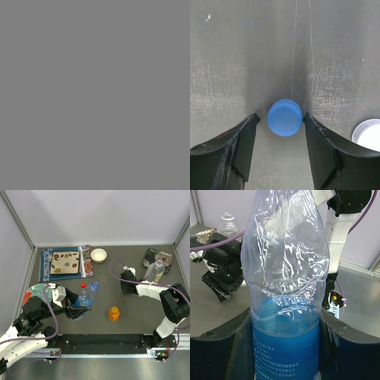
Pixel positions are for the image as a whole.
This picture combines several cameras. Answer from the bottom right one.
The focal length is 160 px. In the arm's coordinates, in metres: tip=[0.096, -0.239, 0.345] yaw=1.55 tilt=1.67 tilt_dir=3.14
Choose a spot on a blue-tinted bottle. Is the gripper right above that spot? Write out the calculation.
Blue-tinted bottle: at (284, 269)
Spot straight below the gripper: (286, 305)
Error right in the picture ≈ -0.010 m
Error up in the picture ≈ -0.023 m, after correcting for the viewing angle (in raw pixels, the point is above the landing spot)
Picture right, in the arm's axes = (cos(yaw), sin(yaw)) = (cos(1.55), sin(1.55)) = (0.021, 1.000)
Picture up, in the arm's axes = (-sin(yaw), cos(yaw)) = (-1.000, 0.021)
Move = error right × picture right + error up × picture up = -0.010 × (0.021, 1.000) + (-0.023) × (-1.000, 0.021) = (0.023, -0.010) m
Target = tip + move = (0.096, -0.239) + (0.023, -0.010) = (0.119, -0.249) m
Length of the move = √(0.023² + (-0.010)²) = 0.025 m
Lined up (within 0.02 m)? 0.025 ≥ 0.02, so no
